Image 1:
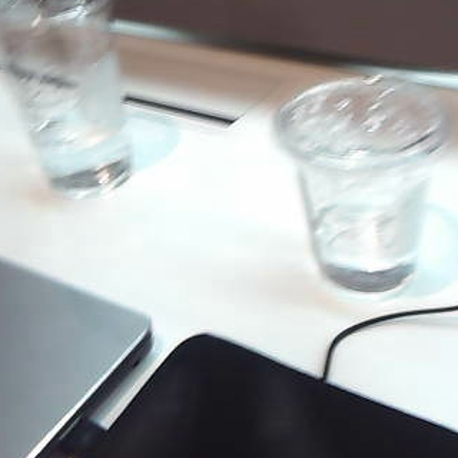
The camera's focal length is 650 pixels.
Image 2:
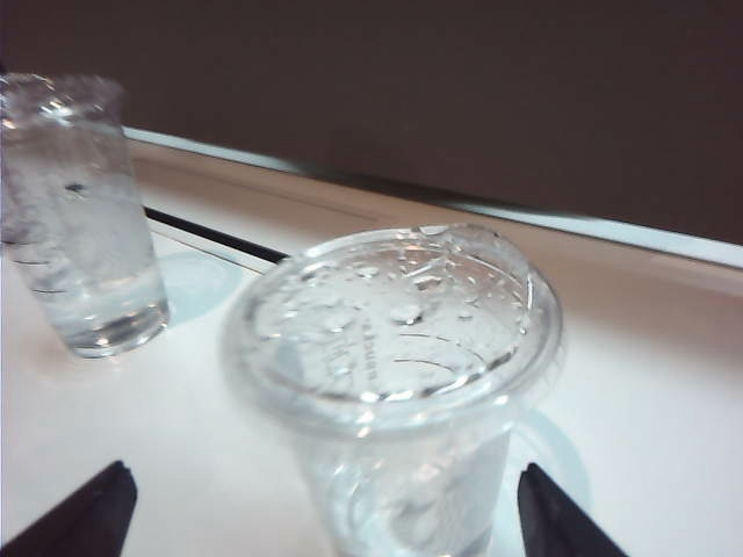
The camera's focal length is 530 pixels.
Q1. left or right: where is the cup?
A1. Left.

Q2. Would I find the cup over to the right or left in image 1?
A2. Right.

